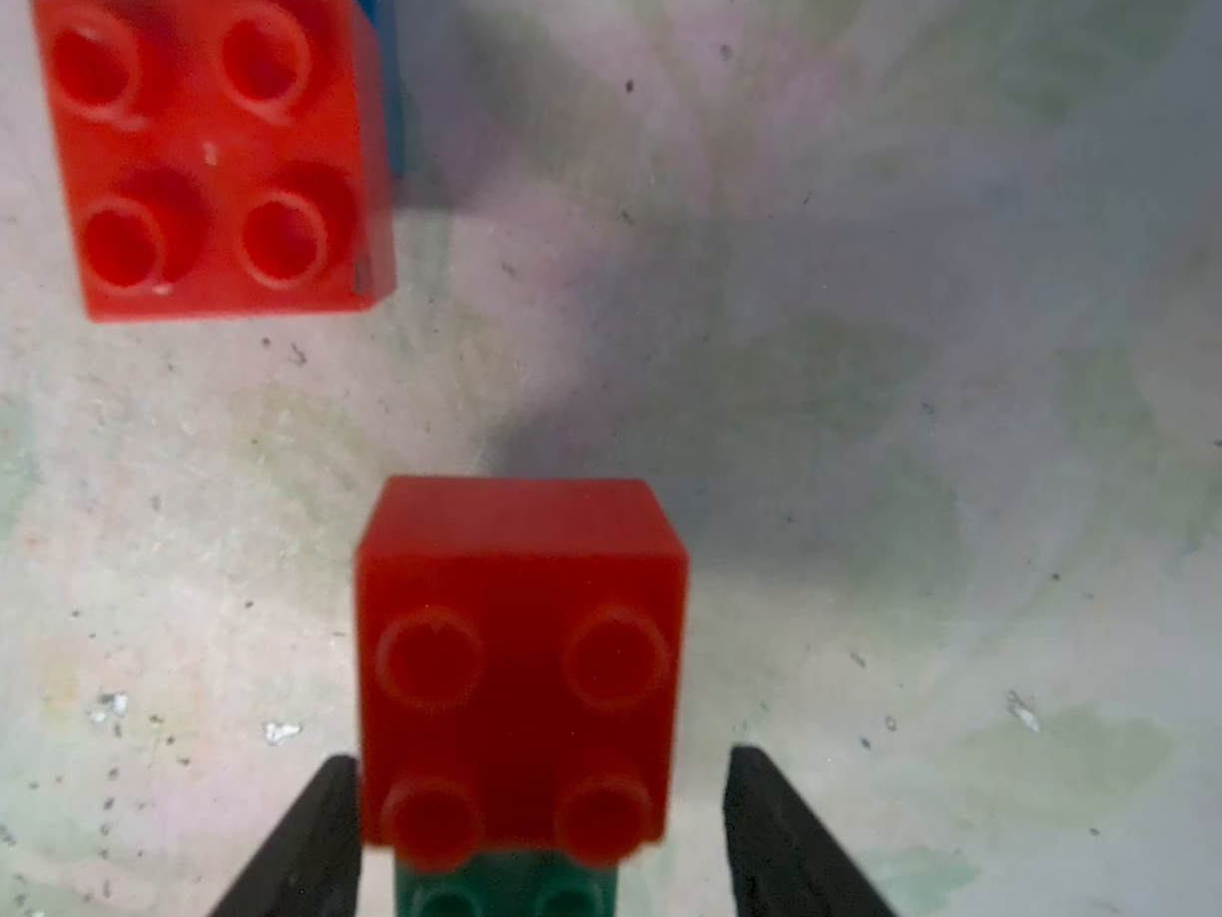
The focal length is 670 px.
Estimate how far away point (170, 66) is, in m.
0.068
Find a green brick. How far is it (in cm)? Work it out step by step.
Pixel: (515, 890)
Edges: (396, 900), (615, 893)
Size in pixels = sqrt((615 - 396)^2 + (900 - 893)^2) = 219 px
Actual size ≈ 2.9 cm
Depth = focal length * actual size / size in pixels = 670 * 2.9 / 219 = 8.9 cm
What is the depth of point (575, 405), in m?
0.119
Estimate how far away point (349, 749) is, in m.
0.131
